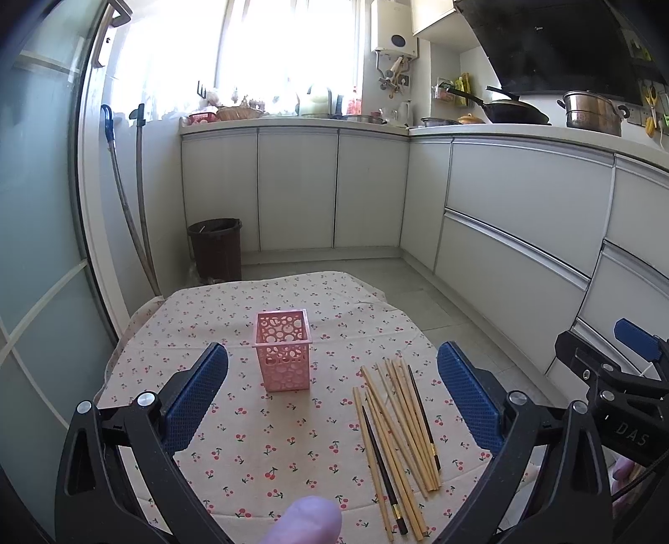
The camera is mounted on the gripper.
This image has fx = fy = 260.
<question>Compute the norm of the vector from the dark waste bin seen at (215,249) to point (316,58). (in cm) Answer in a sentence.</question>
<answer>In the real scene, the dark waste bin seen at (215,249) and point (316,58) are separated by 161.6 cm, point to point.</answer>
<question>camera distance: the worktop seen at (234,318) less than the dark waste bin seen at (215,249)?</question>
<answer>Yep.</answer>
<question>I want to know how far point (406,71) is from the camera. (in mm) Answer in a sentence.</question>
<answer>Along the camera's viewing axis, point (406,71) is 1454 mm out.</answer>
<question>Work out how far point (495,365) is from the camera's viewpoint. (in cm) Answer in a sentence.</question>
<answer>Along the camera's viewing axis, point (495,365) is 72.1 cm out.</answer>
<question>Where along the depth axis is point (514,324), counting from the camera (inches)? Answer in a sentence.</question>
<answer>Point (514,324) has a depth from the camera of 27.2 in.</answer>
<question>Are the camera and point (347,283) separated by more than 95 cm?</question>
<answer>Nope.</answer>
